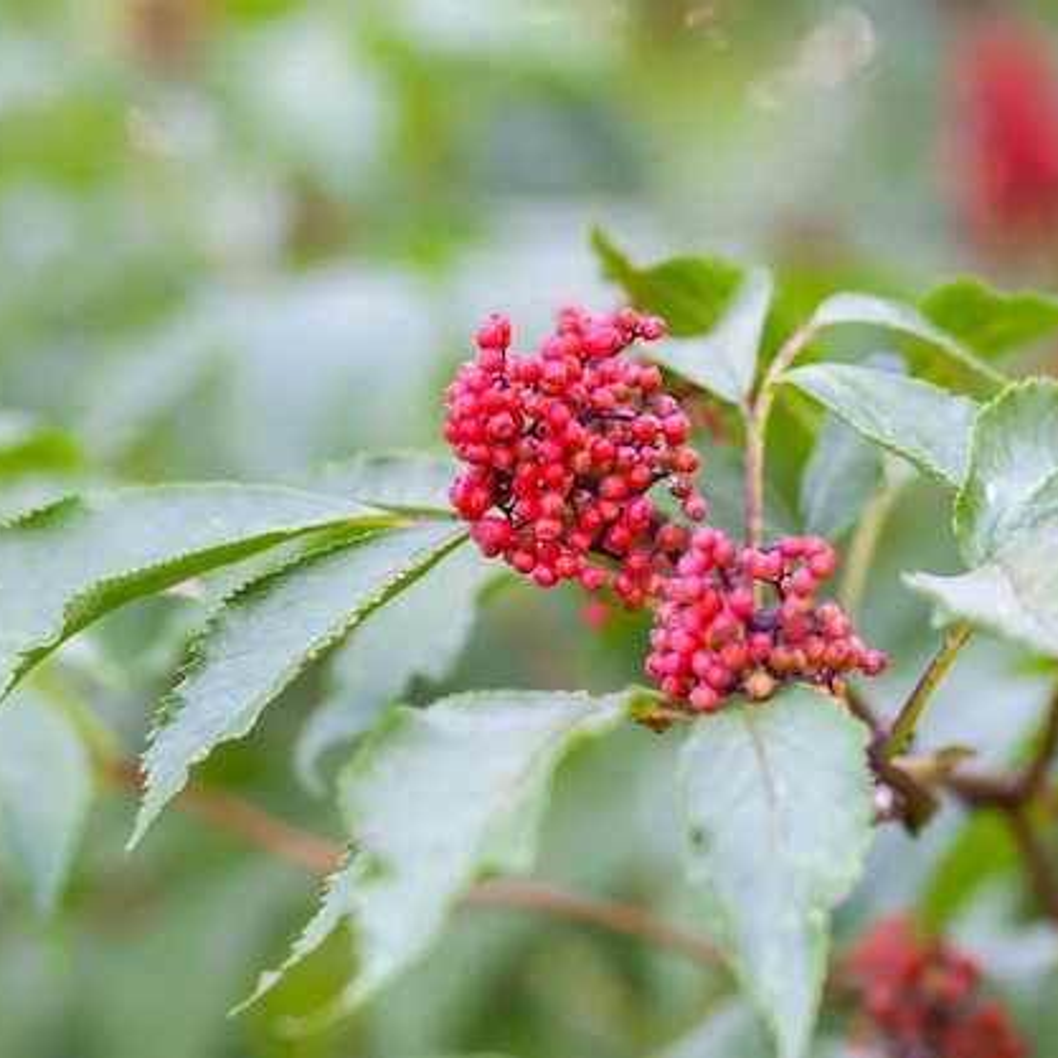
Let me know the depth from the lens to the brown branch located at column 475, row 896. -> Roughly 0.626 metres.
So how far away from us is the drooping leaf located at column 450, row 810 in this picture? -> Close to 0.391 metres.
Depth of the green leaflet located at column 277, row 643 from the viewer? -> Roughly 0.435 metres.
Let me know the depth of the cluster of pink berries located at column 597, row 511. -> Close to 0.443 metres.
